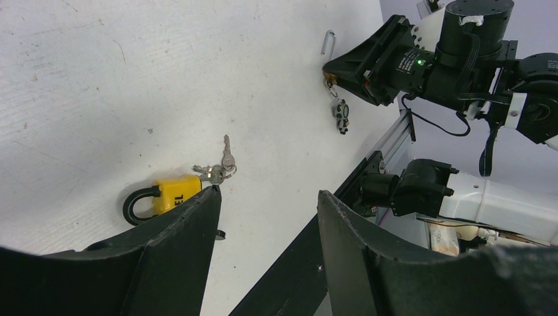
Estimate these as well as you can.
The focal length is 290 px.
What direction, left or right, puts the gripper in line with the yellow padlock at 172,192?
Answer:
left
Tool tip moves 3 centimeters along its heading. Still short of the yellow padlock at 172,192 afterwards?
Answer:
Yes
